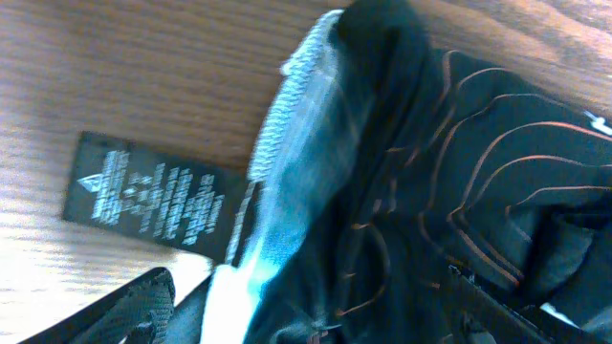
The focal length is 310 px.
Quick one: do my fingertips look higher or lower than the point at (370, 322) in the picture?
Higher
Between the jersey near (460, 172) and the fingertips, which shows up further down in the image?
The fingertips
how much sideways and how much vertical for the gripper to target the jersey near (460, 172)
Right 6.0 centimetres, then up 2.0 centimetres
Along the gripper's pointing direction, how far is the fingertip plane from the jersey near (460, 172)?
~3.7 centimetres
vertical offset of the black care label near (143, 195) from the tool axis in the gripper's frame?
Up 1.9 centimetres
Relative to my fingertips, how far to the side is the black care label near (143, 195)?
Left 5.4 centimetres
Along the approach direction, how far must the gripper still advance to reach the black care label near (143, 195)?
~1.9 centimetres
